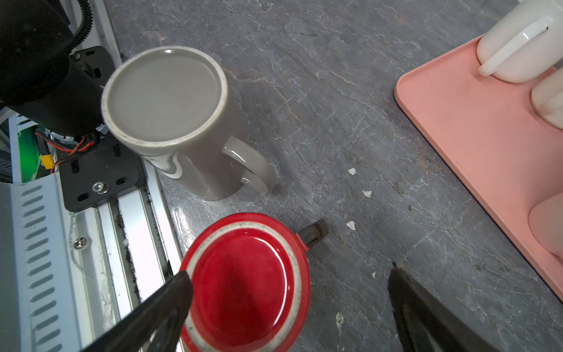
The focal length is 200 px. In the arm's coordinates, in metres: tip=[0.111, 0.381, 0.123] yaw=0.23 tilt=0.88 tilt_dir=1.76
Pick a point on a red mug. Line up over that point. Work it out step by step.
Red mug: at (243, 283)
Spot straight below the gripper: (284, 278)
Gap right in the image ≈ -0.024 m
Gap up in the image ≈ -0.003 m
Image right, in the arm's axes = (cos(yaw), sin(yaw)) = (cos(0.23), sin(0.23)) = (0.974, 0.228)
Image up, in the arm's axes = (-sin(yaw), cos(yaw)) = (-0.228, 0.974)
Move = gap right · image right + gap up · image up = -0.024 · (0.974, 0.228) + (-0.003) · (-0.228, 0.974) = (-0.023, -0.008) m
Goal = tip + move = (0.111, 0.381) + (-0.023, -0.008) = (0.088, 0.373) m
Length of the move = √((-0.023)² + (-0.008)²) = 0.024 m
Lined up before moving (within 0.02 m)? 0.024 ≥ 0.02, so no
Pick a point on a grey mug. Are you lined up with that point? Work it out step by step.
Grey mug: at (170, 100)
Spot straight below the gripper: (284, 278)
Gap right in the image ≈ -0.073 m
Gap up in the image ≈ 0.097 m
Image right, in the arm's axes = (cos(yaw), sin(yaw)) = (cos(0.23), sin(0.23)) = (0.974, 0.228)
Image up, in the arm's axes = (-sin(yaw), cos(yaw)) = (-0.228, 0.974)
Move = gap right · image right + gap up · image up = -0.073 · (0.974, 0.228) + 0.097 · (-0.228, 0.974) = (-0.093, 0.078) m
Goal = tip + move = (0.111, 0.381) + (-0.093, 0.078) = (0.018, 0.459) m
Length of the move = √((-0.093)² + 0.078²) = 0.121 m
Lined up (within 0.02 m)? 0.121 ≥ 0.02, so no
